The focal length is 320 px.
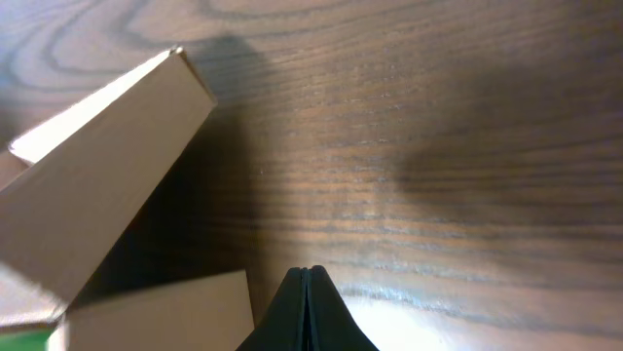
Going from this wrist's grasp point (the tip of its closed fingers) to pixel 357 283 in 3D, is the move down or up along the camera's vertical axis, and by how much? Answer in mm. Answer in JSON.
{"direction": "down", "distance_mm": 20}

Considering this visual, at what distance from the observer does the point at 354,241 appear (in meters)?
0.163

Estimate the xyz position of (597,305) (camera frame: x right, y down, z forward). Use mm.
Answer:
(110, 50, 120)

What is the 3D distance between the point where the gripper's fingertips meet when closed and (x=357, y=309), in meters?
0.076

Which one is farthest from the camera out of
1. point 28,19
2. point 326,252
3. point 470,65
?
point 28,19

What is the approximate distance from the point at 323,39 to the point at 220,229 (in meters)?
0.132

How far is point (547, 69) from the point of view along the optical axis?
134 millimetres

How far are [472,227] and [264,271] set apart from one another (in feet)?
0.370

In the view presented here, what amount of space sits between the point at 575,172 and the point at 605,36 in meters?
0.056

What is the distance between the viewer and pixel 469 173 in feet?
0.470

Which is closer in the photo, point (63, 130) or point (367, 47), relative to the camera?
point (367, 47)

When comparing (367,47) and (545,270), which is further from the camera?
(367,47)

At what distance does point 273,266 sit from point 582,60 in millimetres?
175

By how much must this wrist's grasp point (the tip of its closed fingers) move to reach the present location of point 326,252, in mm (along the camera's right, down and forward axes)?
(10, 7, 74)

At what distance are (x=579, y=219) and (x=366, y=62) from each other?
0.119 meters

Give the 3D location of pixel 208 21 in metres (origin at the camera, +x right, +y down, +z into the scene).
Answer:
(-0.071, -0.109, 0.225)

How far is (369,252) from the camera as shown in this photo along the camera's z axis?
0.159 metres

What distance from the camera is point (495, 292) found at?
0.134 m

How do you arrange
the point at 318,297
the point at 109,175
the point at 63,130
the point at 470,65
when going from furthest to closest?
the point at 63,130
the point at 470,65
the point at 109,175
the point at 318,297

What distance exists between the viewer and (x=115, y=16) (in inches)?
10.81

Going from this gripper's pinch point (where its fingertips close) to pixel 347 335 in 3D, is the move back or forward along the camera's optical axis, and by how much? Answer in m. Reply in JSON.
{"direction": "back", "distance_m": 0.036}

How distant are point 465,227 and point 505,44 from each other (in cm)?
8.5

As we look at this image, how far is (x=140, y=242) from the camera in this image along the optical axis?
23.1cm

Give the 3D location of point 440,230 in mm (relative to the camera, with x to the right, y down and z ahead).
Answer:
(61, 26, 146)

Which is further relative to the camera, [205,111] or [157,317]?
[205,111]

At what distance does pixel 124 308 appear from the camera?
0.118 metres

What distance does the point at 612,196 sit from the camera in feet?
0.397
